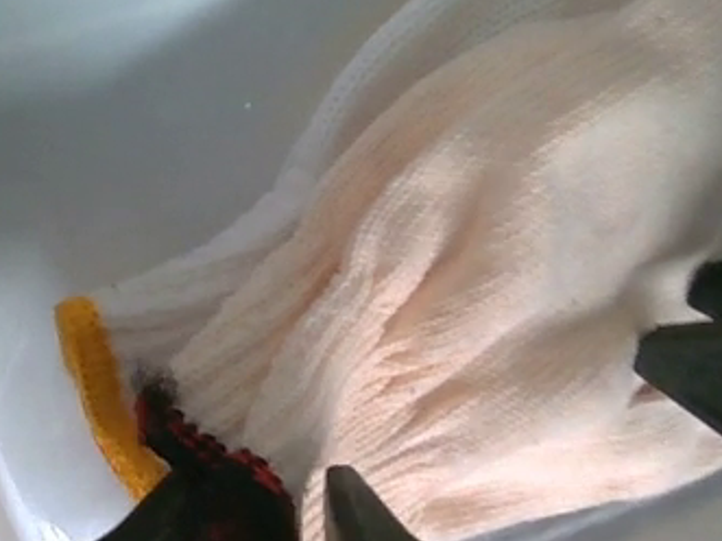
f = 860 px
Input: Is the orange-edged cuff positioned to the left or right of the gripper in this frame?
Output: Left
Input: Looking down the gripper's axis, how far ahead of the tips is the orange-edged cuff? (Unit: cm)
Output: 1.0 centimetres
